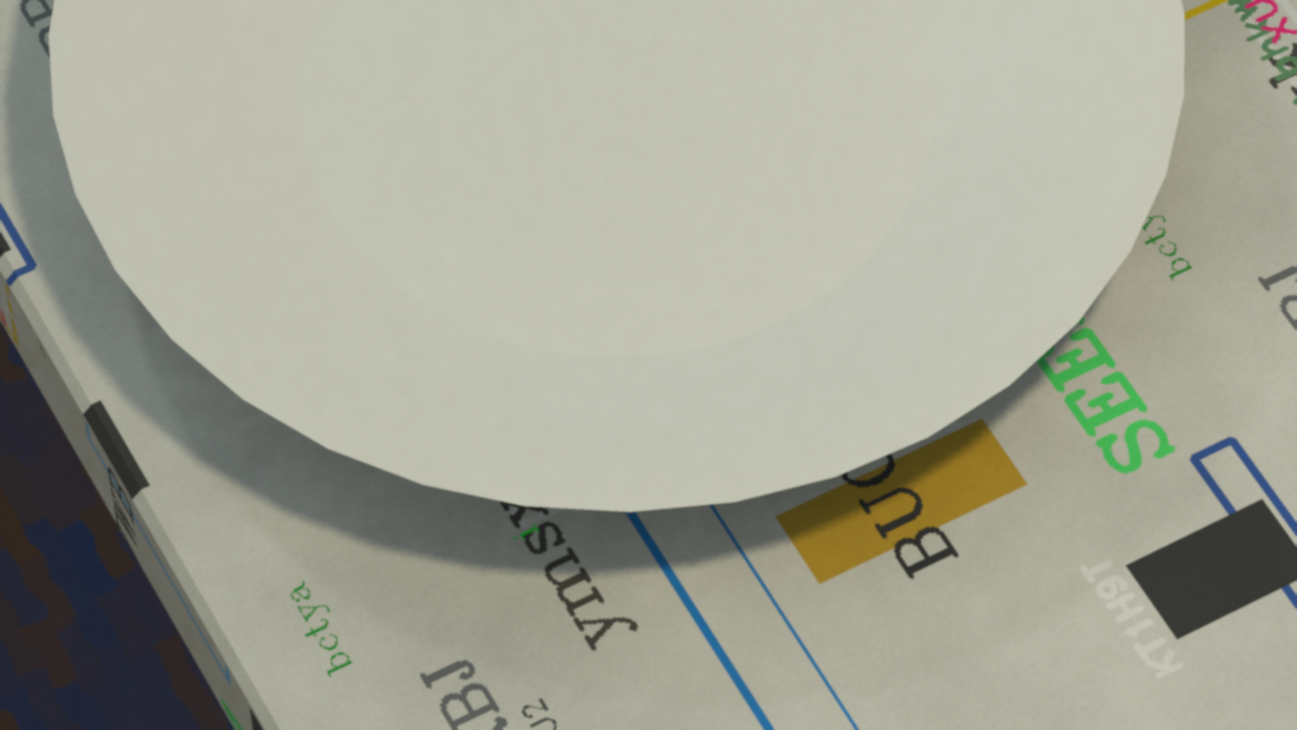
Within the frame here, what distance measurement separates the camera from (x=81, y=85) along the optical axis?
0.94 meters

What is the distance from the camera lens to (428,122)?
954 millimetres

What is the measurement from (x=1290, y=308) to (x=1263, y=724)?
0.09 meters

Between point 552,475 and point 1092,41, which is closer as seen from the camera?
point 552,475

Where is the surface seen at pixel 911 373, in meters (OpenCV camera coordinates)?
(0.048, 0.002, 0.907)

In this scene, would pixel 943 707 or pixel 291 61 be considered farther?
pixel 291 61

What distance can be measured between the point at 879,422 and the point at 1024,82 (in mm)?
91

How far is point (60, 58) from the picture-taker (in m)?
0.94

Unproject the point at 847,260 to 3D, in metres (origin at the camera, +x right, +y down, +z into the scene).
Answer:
(0.038, -0.020, 0.937)

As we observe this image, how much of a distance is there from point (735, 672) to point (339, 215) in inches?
4.82

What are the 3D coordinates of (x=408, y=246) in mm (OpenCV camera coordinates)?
(-46, -22, 938)

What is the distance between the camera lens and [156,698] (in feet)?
6.36

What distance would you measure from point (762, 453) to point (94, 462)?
0.13m

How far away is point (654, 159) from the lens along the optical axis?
949 millimetres

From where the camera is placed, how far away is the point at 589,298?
0.93 meters

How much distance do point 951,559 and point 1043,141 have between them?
3.45 inches

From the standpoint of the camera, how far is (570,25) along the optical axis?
96.7 centimetres

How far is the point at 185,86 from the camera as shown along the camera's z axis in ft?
3.11

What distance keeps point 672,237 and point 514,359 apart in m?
0.04

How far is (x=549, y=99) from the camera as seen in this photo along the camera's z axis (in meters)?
0.96
